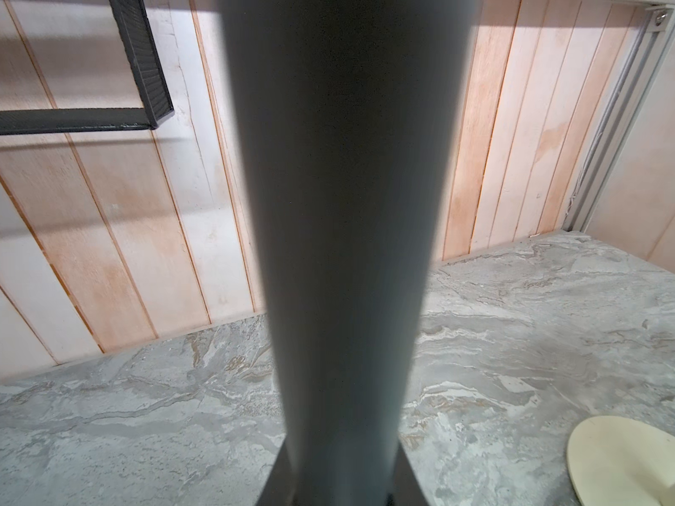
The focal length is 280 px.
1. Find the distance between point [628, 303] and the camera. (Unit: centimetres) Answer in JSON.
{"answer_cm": 40.2}
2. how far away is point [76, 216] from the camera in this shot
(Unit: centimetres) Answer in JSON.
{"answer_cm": 30.9}
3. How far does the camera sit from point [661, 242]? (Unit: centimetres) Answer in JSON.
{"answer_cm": 50.7}
